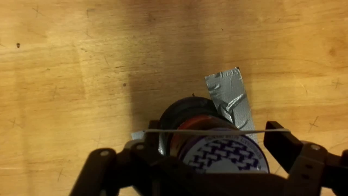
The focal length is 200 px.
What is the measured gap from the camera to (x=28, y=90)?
0.841ft

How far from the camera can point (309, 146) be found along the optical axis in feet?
0.38

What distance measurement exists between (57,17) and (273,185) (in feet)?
0.94

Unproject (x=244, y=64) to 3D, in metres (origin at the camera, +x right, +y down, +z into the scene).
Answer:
(0.092, -0.046, 0.263)

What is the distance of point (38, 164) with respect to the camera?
0.26 meters

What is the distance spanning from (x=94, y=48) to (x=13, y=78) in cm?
11.0

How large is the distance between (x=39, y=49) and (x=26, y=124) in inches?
3.86

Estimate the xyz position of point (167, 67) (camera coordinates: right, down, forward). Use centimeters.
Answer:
(-1.0, -4.1, 26.0)

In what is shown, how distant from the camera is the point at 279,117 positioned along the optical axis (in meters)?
0.27

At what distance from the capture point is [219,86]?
0.866 ft

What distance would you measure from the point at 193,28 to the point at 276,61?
117 millimetres

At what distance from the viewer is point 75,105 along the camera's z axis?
260 millimetres

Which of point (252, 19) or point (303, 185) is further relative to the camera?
point (252, 19)

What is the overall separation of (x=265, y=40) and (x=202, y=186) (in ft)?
0.79

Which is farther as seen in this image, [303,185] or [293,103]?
[293,103]

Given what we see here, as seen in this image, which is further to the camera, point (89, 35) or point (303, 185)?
point (89, 35)

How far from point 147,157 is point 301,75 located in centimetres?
25.3

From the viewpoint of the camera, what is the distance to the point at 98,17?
0.25 m

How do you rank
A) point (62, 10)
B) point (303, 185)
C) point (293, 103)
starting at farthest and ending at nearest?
point (293, 103) → point (62, 10) → point (303, 185)

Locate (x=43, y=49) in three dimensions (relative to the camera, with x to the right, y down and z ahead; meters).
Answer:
(-0.166, -0.063, 0.253)

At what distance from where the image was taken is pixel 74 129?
262 millimetres

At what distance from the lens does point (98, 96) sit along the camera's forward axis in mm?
260

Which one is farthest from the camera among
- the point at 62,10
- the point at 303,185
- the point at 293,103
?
the point at 293,103
